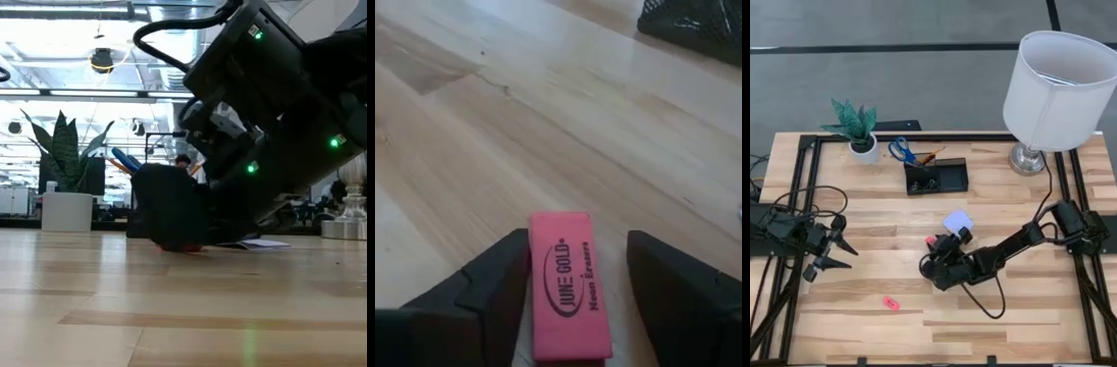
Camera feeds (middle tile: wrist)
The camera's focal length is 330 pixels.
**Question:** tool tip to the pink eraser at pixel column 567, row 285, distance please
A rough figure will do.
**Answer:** Approximately 3cm

